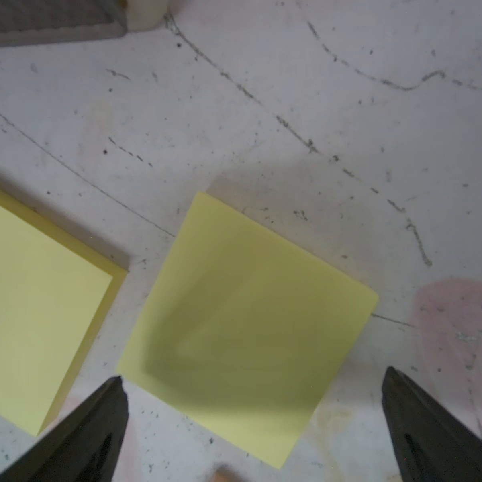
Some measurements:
Q1. Is the separation between the outermost yellow sticky note at <249, 325> and the tool tip below 0.4 inches? Return a boolean.
A1. false

